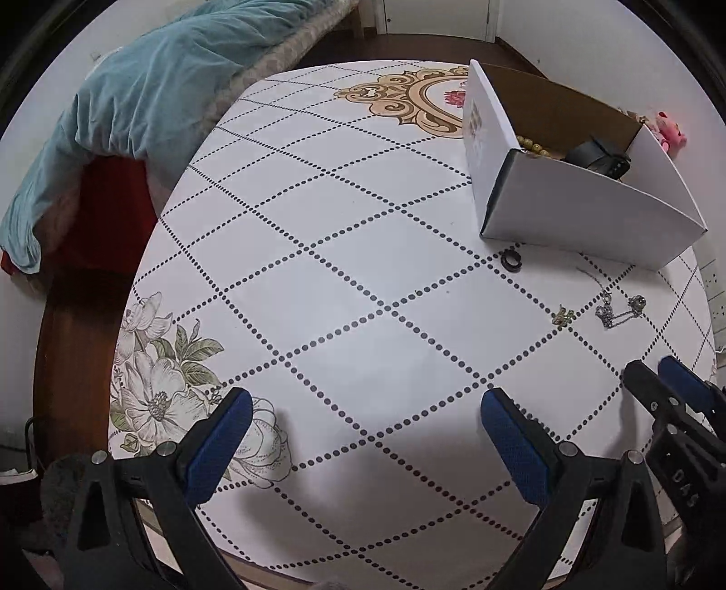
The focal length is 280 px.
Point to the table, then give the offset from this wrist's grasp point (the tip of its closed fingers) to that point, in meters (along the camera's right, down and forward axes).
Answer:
[344, 254], offset (-0.012, -0.066, 0.030)

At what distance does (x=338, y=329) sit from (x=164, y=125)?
289 mm

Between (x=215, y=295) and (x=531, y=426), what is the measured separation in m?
0.182

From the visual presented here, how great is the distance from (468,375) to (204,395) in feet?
0.487

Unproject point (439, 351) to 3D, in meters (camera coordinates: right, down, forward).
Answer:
(0.038, 0.021, 0.136)

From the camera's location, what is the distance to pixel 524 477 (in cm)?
6.8

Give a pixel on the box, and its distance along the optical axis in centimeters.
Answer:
(585, 204), 10.4 centimeters

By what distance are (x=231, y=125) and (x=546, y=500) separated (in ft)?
1.238

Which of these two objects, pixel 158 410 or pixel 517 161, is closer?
pixel 517 161

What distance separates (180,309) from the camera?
16.1 centimetres

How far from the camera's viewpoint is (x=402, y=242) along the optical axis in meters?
0.160

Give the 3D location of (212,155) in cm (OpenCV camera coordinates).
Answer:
(-15.4, -15.4, 21.9)

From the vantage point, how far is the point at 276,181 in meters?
0.190

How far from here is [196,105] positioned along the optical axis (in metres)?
0.218

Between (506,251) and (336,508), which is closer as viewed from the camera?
(336,508)

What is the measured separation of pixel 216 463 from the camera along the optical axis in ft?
0.237

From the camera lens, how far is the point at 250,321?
153mm

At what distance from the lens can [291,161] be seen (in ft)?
0.645

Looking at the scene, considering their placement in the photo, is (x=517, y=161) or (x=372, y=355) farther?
(x=372, y=355)
